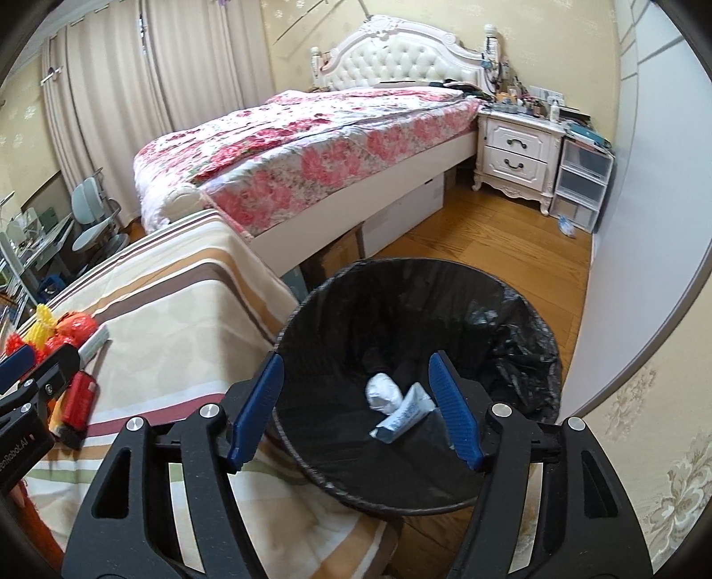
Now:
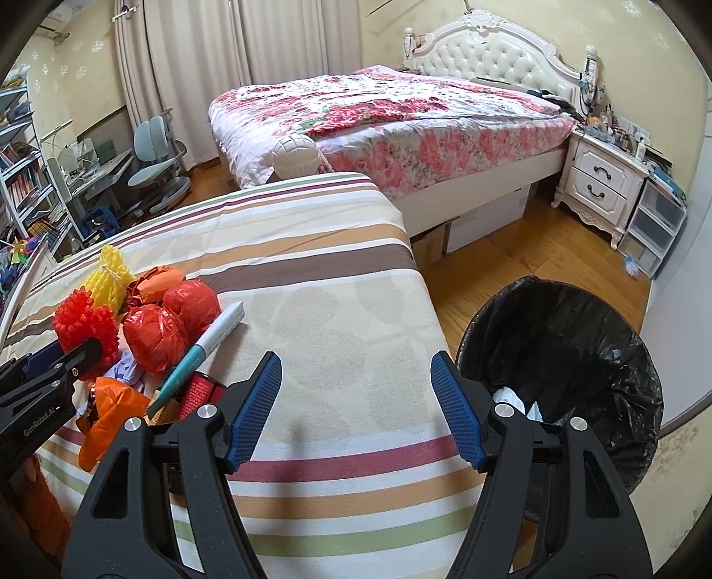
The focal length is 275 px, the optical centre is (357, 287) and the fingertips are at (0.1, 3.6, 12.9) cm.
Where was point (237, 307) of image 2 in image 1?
[102, 328]
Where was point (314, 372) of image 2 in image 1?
[136, 361]
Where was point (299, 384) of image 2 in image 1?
[128, 370]
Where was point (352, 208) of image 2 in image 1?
[190, 242]
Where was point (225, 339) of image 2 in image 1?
[99, 351]
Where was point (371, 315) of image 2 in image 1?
[173, 318]
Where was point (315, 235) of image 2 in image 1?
[160, 270]
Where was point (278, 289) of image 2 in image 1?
[131, 313]
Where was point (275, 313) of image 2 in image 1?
[126, 329]
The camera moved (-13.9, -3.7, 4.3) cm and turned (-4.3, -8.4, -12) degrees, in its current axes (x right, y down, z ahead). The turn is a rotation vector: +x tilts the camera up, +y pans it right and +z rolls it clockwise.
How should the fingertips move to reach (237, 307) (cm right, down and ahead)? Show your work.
Match in image 1: (102, 328)
Lens distortion: too large to triangulate
Estimated depth ≈ 16.6 cm
Right of the camera ≈ -7.7 cm
Down from the camera ≈ 1.2 cm
Offset = (right, down, depth) − fingertips = (-7.7, 1.2, 16.6) − (0.1, 3.6, 12.9) = (-7.8, -2.4, 3.7) cm
Between the fingers? no
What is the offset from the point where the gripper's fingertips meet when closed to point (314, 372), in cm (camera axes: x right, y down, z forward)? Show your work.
Match in image 1: (136, 361)
Lens distortion: too large to triangulate
Estimated depth ≈ 15.1 cm
Right of the camera ≈ -2.4 cm
Down from the camera ≈ 4.9 cm
Offset = (right, down, depth) − fingertips = (-2.4, 4.9, 15.1) − (0.1, 3.6, 12.9) = (-2.5, 1.3, 2.2) cm
Between the fingers? no
